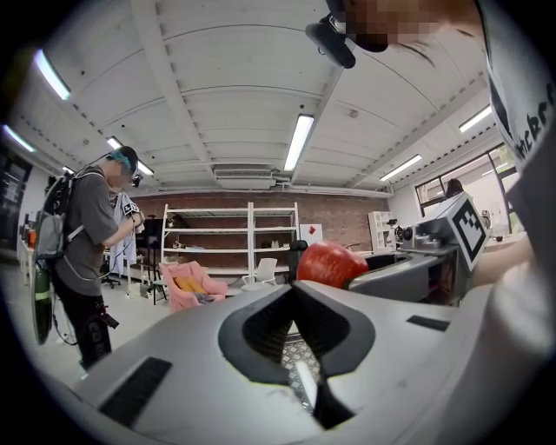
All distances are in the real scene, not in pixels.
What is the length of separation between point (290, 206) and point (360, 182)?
2.314 m

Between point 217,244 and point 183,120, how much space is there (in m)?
2.454

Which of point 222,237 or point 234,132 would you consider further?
point 222,237

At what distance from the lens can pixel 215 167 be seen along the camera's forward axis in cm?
247.5

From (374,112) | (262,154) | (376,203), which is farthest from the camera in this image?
(376,203)

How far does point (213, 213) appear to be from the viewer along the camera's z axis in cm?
263.7

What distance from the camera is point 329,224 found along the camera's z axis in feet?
11.296

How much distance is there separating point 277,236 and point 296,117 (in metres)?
2.368

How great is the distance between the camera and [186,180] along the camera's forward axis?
9.310 ft

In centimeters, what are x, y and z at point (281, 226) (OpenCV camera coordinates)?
(-2.0, 13.1, 318.0)

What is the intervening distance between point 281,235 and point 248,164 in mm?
1754

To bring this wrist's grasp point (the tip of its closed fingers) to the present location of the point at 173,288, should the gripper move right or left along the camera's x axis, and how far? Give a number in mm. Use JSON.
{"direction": "left", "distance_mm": 1164}

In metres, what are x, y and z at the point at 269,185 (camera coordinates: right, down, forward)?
(-0.312, -0.856, 3.081)

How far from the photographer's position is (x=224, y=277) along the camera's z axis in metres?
2.620

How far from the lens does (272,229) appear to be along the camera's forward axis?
8.507 ft

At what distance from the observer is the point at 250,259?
2357 mm

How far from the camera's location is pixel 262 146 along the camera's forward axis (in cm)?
211.8

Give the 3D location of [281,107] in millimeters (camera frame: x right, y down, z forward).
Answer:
(-11, -1487, 1394)

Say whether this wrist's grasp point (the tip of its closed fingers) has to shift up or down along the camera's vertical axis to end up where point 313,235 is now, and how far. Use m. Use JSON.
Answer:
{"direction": "down", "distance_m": 0.276}

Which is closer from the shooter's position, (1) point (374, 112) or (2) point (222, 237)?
(1) point (374, 112)

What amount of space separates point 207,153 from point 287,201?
2.151 m

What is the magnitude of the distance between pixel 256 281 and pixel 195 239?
1.799 m

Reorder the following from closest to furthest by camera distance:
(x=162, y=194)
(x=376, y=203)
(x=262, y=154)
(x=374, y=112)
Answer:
(x=374, y=112) → (x=262, y=154) → (x=162, y=194) → (x=376, y=203)

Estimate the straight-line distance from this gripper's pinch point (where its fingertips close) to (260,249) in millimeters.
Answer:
2435

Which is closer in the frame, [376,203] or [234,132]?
[234,132]

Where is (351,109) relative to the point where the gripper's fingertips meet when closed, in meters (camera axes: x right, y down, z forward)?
(0.947, -1.617, 1.257)

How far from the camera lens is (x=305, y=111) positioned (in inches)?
57.82
